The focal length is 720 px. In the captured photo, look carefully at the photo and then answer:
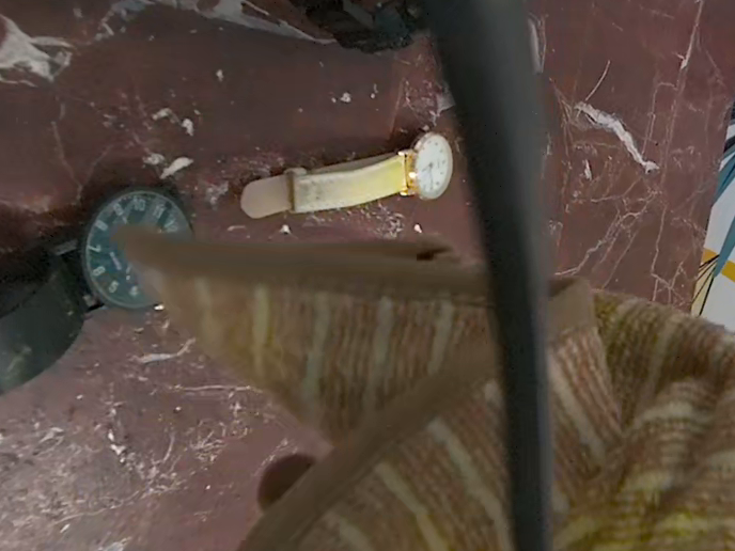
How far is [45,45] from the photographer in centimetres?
26.0

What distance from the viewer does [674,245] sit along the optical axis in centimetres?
57.5

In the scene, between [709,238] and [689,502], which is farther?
[709,238]

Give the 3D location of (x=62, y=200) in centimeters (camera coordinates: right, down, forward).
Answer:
(-9.2, -2.3, 27.3)

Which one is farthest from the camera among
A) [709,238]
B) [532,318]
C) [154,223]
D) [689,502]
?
[709,238]

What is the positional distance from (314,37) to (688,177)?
383 millimetres

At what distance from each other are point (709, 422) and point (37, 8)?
229 mm

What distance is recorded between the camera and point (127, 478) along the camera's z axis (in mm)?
309

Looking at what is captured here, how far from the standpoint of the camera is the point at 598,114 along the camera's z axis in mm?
459

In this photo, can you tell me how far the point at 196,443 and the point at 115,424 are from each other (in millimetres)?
34

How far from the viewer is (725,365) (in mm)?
128

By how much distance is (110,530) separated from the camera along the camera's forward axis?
0.309 m

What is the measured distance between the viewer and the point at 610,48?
1.484 ft

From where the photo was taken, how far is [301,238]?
332 millimetres

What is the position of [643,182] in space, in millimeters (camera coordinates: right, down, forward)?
(211, -67, 519)

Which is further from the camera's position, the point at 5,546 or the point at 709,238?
the point at 709,238

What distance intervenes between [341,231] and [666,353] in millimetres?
224

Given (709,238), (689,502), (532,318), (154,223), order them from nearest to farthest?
1. (532,318)
2. (689,502)
3. (154,223)
4. (709,238)

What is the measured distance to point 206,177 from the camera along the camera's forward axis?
301mm

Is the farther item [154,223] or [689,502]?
[154,223]

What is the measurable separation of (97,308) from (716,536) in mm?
220

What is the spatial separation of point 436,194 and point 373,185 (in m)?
0.046

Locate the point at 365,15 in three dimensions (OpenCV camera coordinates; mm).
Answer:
(2, -92, 283)
